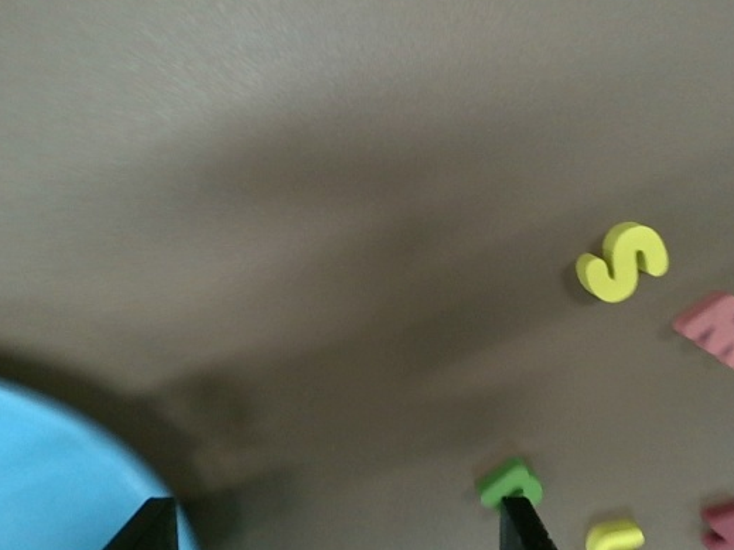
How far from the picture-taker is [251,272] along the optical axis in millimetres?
193

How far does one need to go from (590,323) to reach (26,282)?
0.207m

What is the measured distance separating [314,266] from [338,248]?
11mm

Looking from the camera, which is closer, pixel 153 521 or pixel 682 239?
pixel 153 521

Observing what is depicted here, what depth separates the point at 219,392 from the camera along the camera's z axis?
20.4cm

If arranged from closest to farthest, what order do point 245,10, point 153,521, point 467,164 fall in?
1. point 153,521
2. point 245,10
3. point 467,164

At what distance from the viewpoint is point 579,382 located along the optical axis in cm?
22.5

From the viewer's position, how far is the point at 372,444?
8.65 inches

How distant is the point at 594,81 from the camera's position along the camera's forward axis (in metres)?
0.191

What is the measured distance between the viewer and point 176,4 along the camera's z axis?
0.168 metres

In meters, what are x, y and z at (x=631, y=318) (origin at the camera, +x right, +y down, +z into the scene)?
(0.108, 0.018, 0.220)

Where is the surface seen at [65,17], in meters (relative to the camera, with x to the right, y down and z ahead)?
(-0.089, -0.076, 0.165)

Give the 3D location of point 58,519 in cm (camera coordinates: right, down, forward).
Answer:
(-11.6, 9.2, 20.1)

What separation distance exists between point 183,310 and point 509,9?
0.149m

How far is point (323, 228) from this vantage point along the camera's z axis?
193mm

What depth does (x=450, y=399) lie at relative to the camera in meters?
0.219

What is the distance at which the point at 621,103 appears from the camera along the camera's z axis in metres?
0.194

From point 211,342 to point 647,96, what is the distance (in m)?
0.179

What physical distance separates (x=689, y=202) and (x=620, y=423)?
0.318 ft

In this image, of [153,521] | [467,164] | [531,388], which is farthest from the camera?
[531,388]

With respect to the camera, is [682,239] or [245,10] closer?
[245,10]
